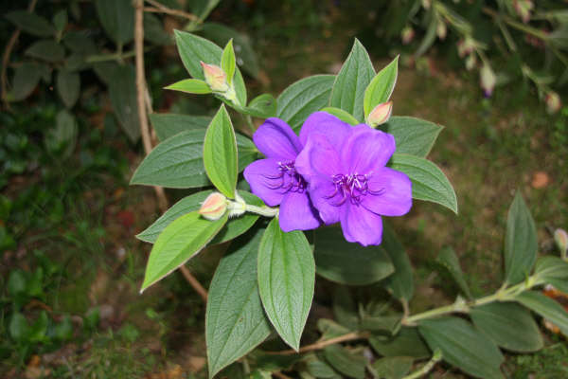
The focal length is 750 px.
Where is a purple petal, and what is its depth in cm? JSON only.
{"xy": [367, 150], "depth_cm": 54.3}
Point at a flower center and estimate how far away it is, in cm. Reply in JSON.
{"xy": [351, 188], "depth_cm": 55.0}
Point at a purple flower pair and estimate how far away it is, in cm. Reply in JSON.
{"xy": [329, 176], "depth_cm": 54.0}
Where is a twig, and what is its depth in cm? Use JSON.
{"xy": [322, 344], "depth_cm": 77.6}
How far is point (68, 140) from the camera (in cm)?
102.4
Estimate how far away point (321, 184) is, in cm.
53.2
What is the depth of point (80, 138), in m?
1.06
